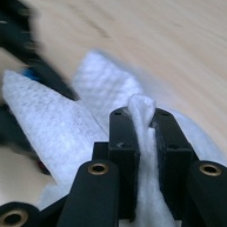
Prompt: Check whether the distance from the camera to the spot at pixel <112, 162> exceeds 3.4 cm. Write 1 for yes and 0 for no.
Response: 1

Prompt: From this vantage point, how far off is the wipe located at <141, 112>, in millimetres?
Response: I'd estimate 105 mm.

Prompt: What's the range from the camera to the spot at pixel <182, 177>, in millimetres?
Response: Close to 77 mm.

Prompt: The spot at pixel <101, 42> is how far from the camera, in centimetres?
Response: I'd estimate 27.5 cm.

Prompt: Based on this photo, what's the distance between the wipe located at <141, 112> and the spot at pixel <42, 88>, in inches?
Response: Straight line: 2.5 in.

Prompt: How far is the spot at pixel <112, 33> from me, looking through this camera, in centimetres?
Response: Close to 28.5 cm.

